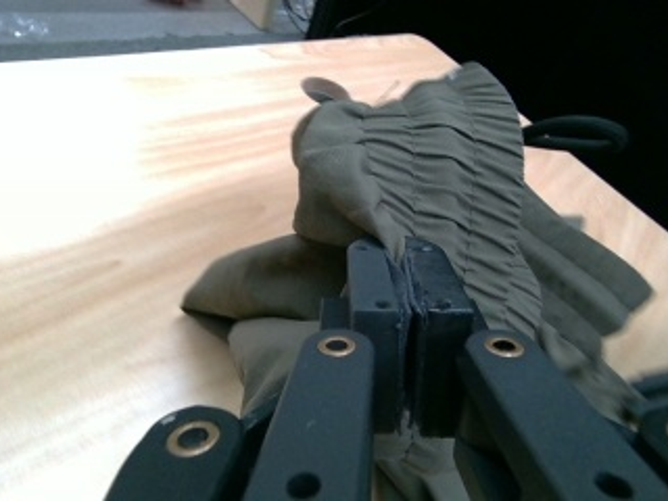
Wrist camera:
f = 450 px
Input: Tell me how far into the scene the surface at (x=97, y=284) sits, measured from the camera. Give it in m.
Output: 0.238
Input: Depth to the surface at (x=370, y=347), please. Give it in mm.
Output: 73
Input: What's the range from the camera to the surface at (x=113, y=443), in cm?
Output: 19.6
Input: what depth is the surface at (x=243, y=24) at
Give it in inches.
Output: 74.6
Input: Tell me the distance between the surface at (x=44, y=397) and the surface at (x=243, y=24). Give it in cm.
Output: 198.9
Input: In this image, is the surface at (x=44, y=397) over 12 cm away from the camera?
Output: Yes.
